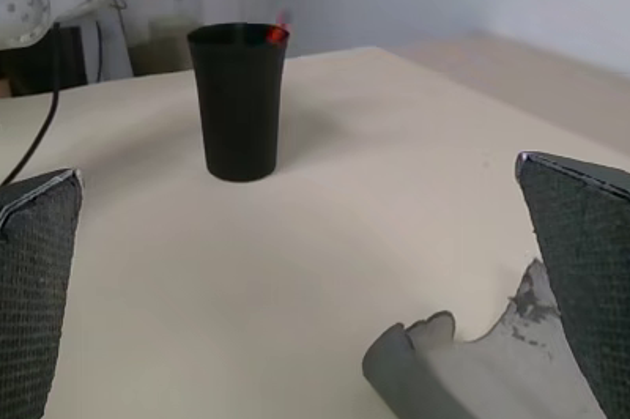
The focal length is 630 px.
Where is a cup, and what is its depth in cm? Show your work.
Position in the image: (235, 125)
Edge pixels: (238, 24), (238, 181)
Apparent size = 181 - 24 = 157 px
Actual size ≈ 13.2 cm
Depth = focal length × actual size / apparent size = 630 × 13.2 / 157 = 53.0 cm
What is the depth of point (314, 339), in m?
0.34
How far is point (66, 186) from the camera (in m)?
0.09
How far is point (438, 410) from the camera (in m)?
0.26
